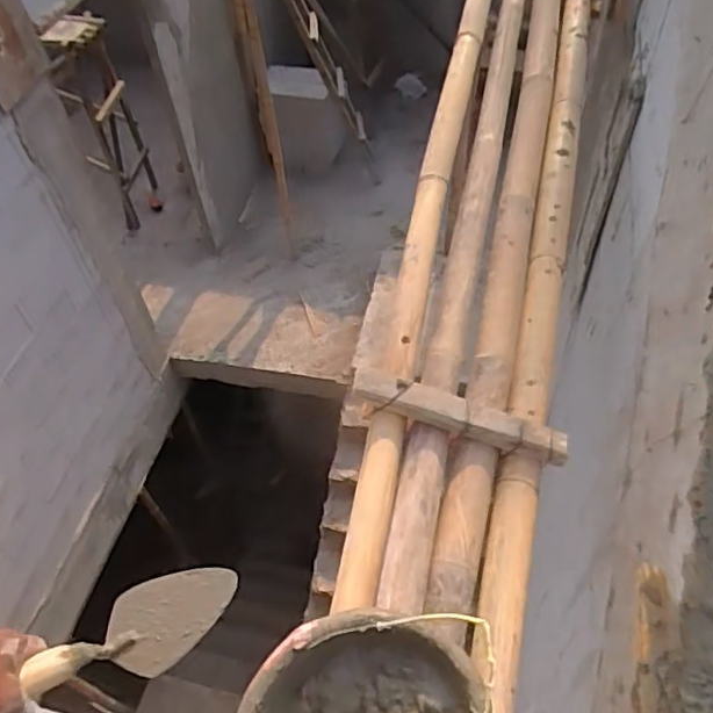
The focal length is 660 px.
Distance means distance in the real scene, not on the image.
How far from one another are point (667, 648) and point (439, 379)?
56.3cm

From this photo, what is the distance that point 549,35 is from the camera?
74.43 inches

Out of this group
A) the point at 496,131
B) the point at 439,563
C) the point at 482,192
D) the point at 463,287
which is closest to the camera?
the point at 439,563

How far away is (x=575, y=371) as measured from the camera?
2.089m

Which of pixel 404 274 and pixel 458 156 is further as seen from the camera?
pixel 458 156

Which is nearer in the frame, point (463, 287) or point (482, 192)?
point (463, 287)

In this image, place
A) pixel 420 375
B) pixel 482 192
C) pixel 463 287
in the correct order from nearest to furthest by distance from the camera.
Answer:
1. pixel 420 375
2. pixel 463 287
3. pixel 482 192

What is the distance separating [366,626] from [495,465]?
1.665 ft

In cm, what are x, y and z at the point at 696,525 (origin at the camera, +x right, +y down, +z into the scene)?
(46.5, 23.1, 90.8)

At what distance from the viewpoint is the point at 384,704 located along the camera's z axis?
32.92 inches

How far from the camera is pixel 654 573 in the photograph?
99.6 cm

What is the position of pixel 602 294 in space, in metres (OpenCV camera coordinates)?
(0.774, -0.196, 2.092)

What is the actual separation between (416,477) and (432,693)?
381 millimetres

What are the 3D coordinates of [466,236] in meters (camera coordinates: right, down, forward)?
(0.244, -0.268, 1.475)

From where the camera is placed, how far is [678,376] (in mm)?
1087

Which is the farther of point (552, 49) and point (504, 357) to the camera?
point (552, 49)

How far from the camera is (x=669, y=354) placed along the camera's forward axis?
1.137 meters

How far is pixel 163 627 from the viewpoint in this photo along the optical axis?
67.1cm

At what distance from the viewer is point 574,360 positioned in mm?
2137

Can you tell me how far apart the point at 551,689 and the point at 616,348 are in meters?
0.979

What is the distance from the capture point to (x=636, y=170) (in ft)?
5.808

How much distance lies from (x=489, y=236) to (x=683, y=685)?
0.928m

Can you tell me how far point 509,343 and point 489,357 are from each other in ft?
0.201
